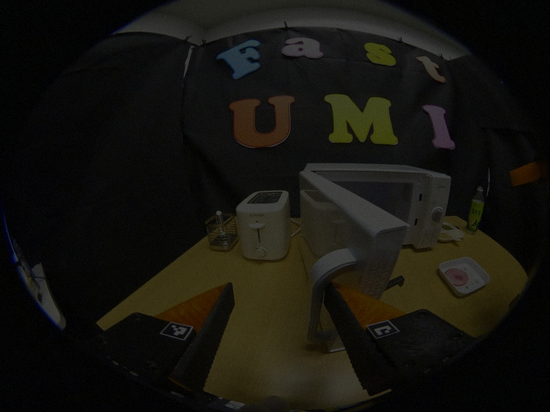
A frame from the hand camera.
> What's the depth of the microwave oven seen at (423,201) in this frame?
about 14.2 inches
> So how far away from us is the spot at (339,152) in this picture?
about 29.7 inches
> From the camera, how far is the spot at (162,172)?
about 27.0 inches
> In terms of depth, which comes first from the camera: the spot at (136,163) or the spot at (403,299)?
the spot at (403,299)
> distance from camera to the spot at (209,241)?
about 20.5 inches
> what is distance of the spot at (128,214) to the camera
about 21.7 inches
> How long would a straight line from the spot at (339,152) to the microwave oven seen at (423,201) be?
about 18.9 inches
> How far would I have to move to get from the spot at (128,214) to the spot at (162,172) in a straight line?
about 10.2 inches
